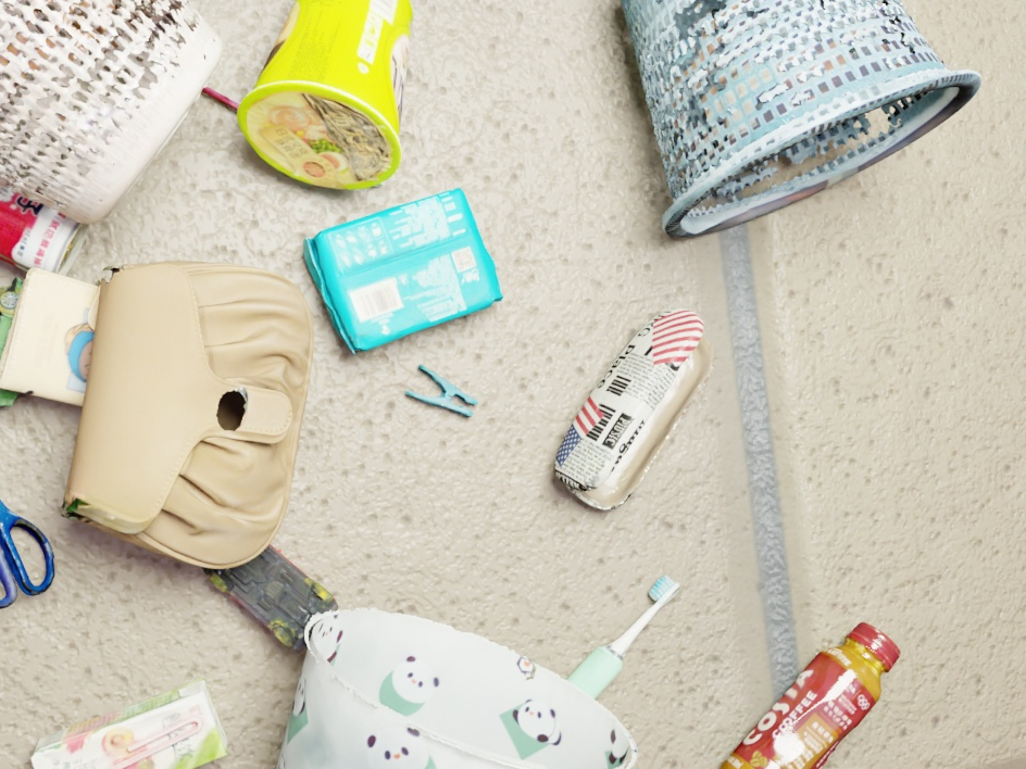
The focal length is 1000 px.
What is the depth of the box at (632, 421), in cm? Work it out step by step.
Opposite edges: (695, 313), (578, 500)
Physical span: about 16.7 cm
Apparent span = sqrt((695 - 578)^2 + (500 - 313)^2) = 221 px
Depth = focal length * physical span / apparent span = 1000 * 16.7 / 221 = 75.6 cm
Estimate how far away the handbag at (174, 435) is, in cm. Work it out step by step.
Opposite edges: (230, 265), (179, 561)
Physical span: about 20.0 cm
Apparent span = sqrt((230 - 179)^2 + (561 - 265)^2) = 300 px
Depth = focal length * physical span / apparent span = 1000 * 20.0 / 300 = 66.7 cm
